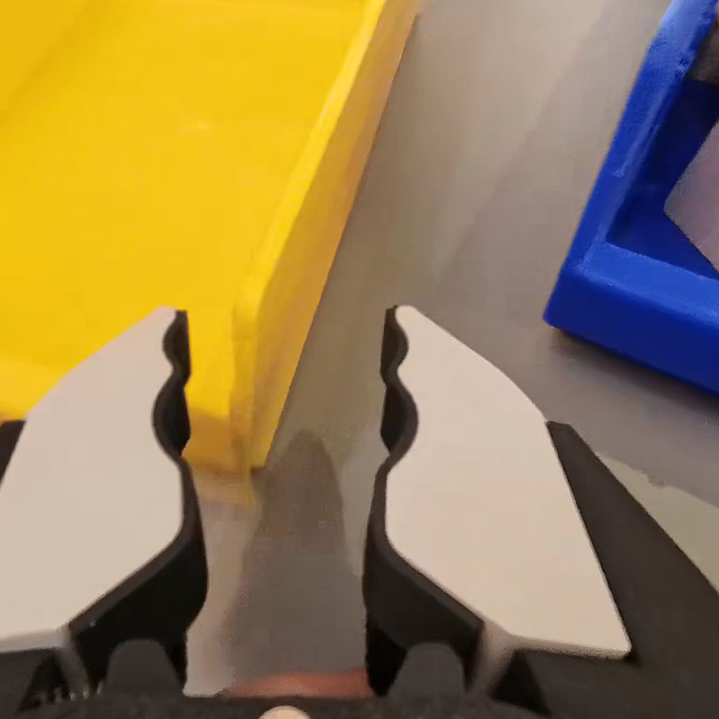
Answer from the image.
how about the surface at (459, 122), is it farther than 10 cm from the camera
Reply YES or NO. YES
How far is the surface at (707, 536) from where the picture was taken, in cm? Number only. 17.5
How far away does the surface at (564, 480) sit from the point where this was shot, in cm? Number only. 8.6
